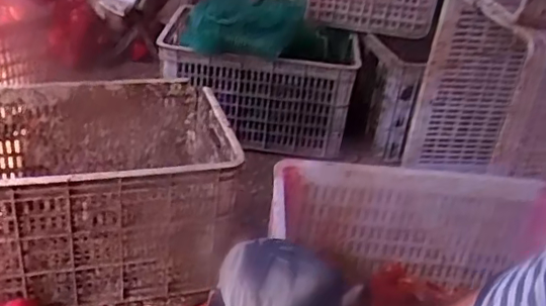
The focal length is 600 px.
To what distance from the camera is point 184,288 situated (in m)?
1.175

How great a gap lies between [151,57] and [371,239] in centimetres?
122.3

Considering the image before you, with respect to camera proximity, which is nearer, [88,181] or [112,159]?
[88,181]

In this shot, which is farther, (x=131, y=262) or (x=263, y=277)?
(x=131, y=262)

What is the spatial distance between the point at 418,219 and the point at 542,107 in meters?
0.303

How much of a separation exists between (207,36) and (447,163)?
70.7 centimetres

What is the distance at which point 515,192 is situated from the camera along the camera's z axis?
1085 mm

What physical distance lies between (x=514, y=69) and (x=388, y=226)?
0.625m

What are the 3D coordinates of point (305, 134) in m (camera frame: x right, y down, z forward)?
(0.087, -0.048, 1.598)

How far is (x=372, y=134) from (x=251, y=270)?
1.138m

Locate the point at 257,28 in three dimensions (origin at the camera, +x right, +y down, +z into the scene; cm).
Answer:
(-3.8, -29.5, 142.8)

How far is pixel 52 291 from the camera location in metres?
1.060

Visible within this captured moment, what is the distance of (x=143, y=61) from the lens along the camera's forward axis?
2.064 metres

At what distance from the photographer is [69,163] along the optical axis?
1.318 metres

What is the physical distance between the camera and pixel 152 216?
103.6 centimetres

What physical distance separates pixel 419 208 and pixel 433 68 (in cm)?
46.2

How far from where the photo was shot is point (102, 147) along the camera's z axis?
1.329m

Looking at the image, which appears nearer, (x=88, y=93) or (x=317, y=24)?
(x=88, y=93)

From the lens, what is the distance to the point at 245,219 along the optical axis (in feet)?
4.413

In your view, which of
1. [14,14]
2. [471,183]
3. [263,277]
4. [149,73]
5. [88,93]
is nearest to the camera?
[263,277]

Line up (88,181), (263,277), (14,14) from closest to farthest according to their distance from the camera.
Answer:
(263,277) → (88,181) → (14,14)

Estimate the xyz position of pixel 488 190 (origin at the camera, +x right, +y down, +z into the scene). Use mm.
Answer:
(387, 67, 1087)

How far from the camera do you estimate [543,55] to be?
106.7 cm
